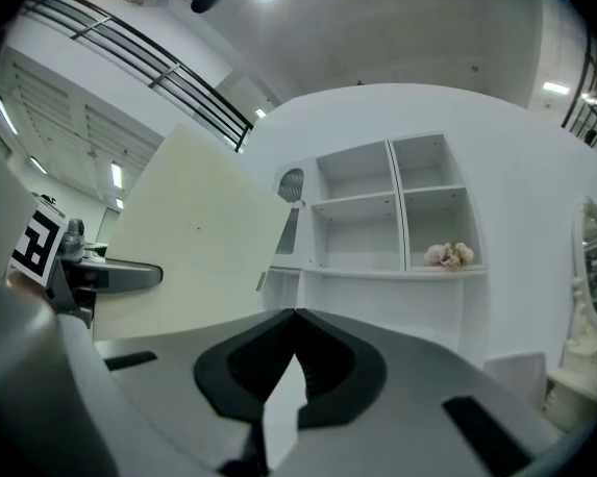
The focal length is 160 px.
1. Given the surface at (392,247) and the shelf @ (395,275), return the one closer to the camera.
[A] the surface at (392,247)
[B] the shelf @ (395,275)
B
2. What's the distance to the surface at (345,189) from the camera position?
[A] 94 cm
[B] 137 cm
A
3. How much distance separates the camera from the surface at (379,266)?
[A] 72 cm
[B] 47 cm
A
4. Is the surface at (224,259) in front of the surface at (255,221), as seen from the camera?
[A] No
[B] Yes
B
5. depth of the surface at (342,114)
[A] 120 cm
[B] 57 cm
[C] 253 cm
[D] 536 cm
A
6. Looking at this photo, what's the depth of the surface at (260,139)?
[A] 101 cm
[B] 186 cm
B
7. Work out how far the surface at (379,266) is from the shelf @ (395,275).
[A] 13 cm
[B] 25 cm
B
